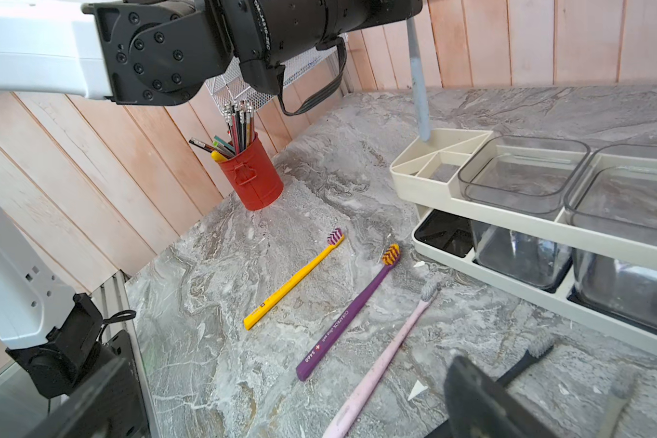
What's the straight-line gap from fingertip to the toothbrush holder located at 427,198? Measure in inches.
10 in.
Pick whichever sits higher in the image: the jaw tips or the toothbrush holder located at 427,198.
The toothbrush holder located at 427,198.
